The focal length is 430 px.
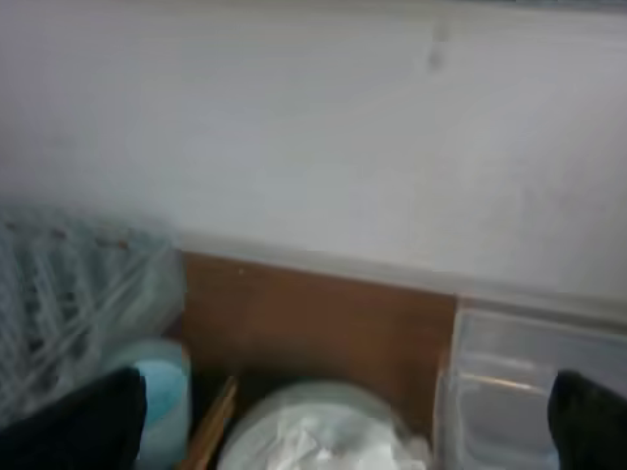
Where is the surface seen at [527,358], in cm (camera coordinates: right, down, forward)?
(26.8, 15.5, 51.1)

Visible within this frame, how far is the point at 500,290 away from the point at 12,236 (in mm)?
716

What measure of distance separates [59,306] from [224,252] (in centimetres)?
23.4

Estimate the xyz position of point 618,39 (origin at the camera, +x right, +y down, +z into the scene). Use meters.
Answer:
(0.320, -0.205, 0.418)

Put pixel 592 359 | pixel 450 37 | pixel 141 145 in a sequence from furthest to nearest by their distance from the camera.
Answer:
pixel 141 145, pixel 592 359, pixel 450 37

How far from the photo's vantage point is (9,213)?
2.033 ft

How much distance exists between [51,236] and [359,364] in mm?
458

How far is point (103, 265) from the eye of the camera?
59.5 cm

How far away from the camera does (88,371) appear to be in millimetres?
438

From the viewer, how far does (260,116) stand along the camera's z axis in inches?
22.32

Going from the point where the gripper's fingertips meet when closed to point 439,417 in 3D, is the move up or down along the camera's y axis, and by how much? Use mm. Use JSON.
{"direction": "down", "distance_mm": 162}

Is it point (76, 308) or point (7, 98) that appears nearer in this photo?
point (76, 308)

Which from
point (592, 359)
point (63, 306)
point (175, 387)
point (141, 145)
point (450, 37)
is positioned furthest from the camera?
point (141, 145)

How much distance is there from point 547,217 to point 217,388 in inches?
18.37

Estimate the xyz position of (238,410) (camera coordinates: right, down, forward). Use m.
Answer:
(-0.079, 0.188, 0.460)

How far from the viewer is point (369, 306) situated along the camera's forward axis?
60.1 centimetres

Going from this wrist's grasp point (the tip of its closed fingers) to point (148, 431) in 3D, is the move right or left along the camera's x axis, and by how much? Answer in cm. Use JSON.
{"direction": "left", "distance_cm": 14.6}

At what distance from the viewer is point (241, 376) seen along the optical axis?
490mm

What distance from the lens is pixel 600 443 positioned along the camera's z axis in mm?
72

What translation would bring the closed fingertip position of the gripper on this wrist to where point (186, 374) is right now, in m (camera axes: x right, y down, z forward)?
(-0.124, 0.095, 0.308)

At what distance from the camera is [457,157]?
531 millimetres

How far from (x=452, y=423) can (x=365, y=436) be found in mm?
97

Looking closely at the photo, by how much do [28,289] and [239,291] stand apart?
274mm

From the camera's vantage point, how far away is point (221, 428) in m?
0.439

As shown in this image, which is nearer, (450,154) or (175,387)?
(175,387)

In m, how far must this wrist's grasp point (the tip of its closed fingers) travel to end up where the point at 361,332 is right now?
0.478

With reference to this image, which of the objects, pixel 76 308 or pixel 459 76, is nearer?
pixel 459 76
